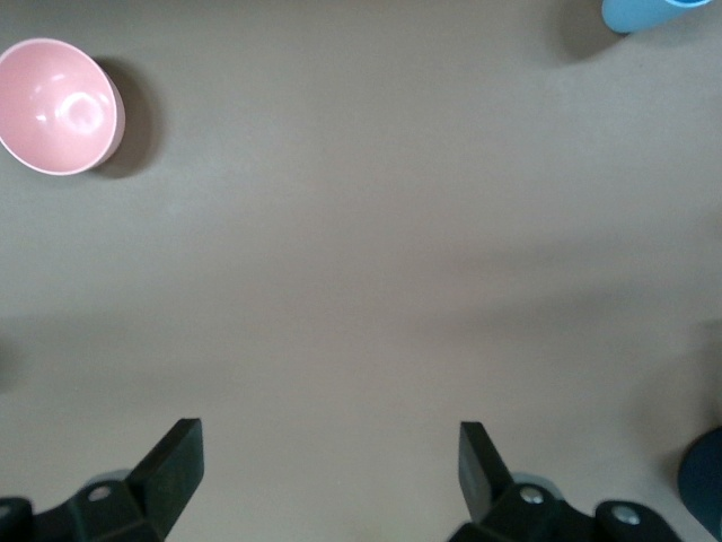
d(the surface at (342, 519), the surface at (296, 281)): 34.9 centimetres
the surface at (296, 281) camera range: 54.4 centimetres
depth at the surface at (113, 251): 53.8 centimetres
3D dist the surface at (703, 518) to the surface at (313, 306): 56.7 centimetres
the surface at (703, 518) distance from viewpoint: 55.5 centimetres
range to the surface at (650, 337): 55.6 centimetres
the surface at (369, 408) camera range: 57.8 centimetres
viewer distance to the surface at (313, 306): 55.0 centimetres
